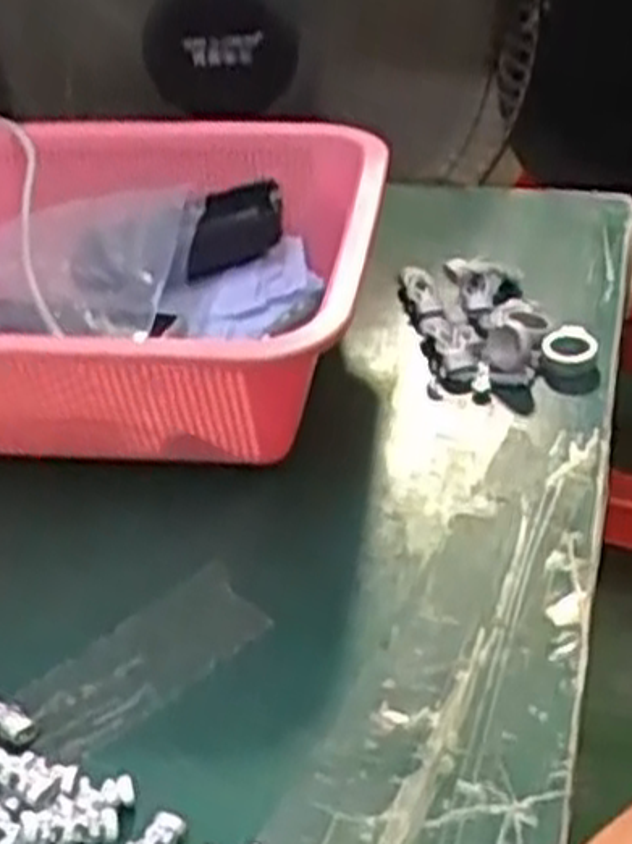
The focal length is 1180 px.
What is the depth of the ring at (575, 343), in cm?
56.9
